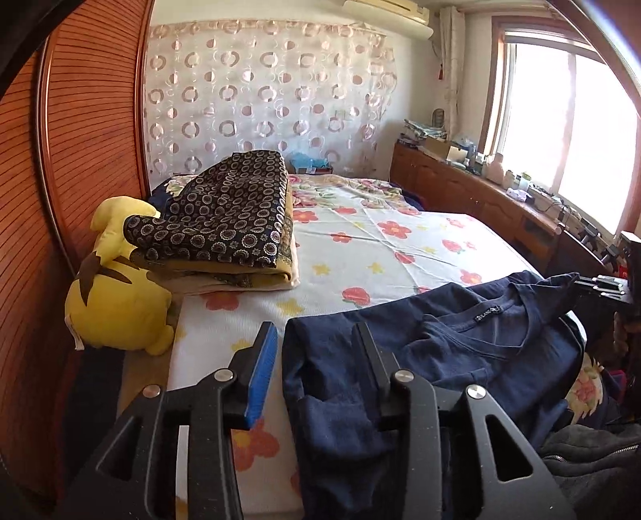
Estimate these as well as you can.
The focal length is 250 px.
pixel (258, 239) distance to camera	245 mm
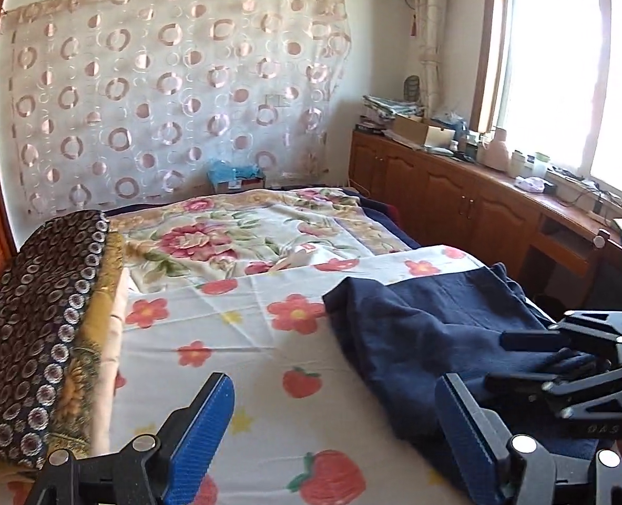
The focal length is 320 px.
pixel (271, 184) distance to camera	2127 mm
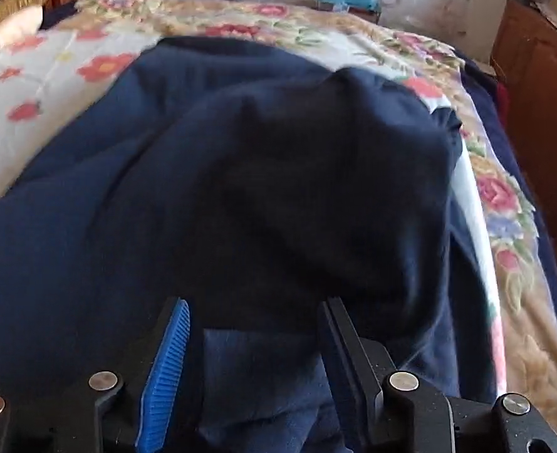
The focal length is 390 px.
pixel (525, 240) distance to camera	573 mm
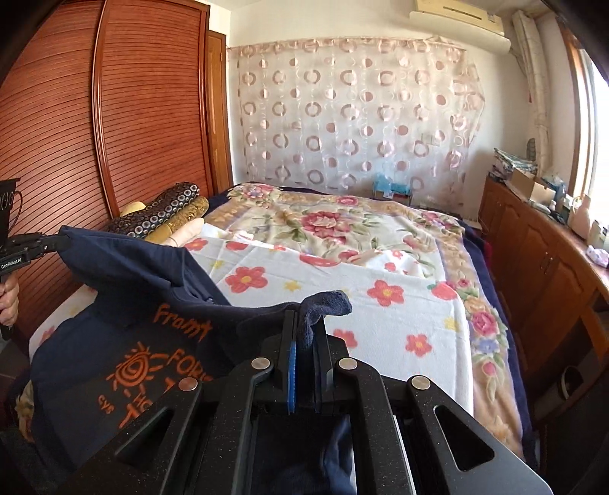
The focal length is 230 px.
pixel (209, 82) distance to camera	1044 mm
